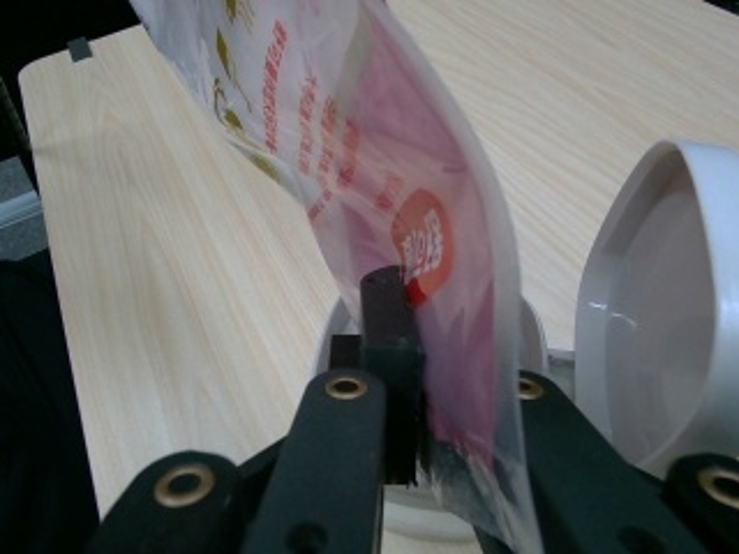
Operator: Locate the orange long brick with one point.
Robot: Not in the image
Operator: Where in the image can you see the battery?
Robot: Not found
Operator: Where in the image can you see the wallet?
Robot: Not in this picture
